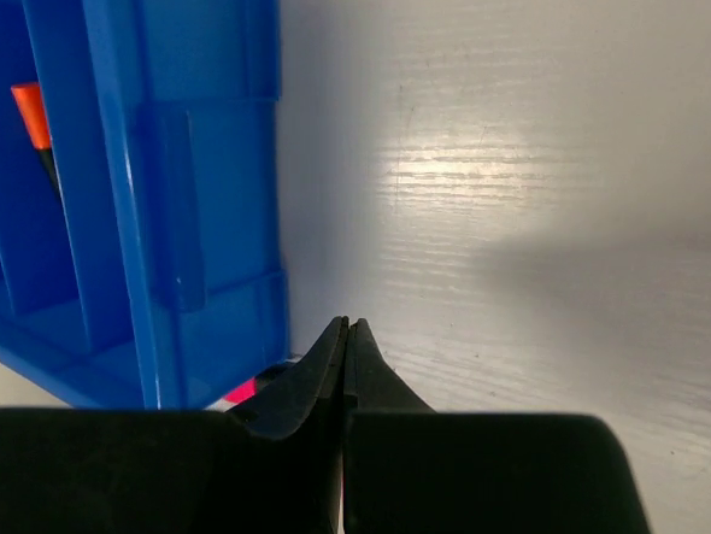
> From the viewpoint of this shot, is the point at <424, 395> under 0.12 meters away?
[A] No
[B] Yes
A
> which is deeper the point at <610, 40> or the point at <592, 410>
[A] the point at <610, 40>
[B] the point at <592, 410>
B
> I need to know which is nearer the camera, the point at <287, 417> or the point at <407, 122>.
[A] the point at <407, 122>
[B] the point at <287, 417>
B
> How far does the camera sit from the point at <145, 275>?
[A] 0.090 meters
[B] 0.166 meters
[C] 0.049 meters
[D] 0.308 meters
B
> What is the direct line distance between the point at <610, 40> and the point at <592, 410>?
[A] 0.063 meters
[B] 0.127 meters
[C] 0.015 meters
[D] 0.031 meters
B
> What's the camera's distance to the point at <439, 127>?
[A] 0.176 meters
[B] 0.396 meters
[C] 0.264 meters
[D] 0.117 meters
A
